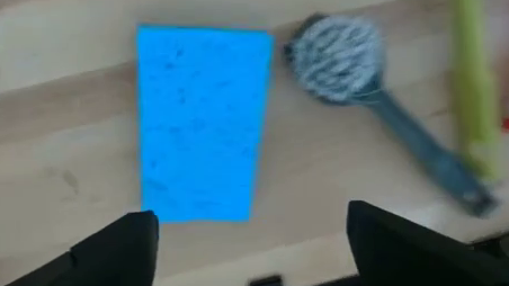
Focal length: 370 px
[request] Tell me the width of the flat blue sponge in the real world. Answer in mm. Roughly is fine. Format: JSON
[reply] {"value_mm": 63}
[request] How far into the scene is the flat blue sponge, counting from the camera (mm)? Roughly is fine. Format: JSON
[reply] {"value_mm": 187}
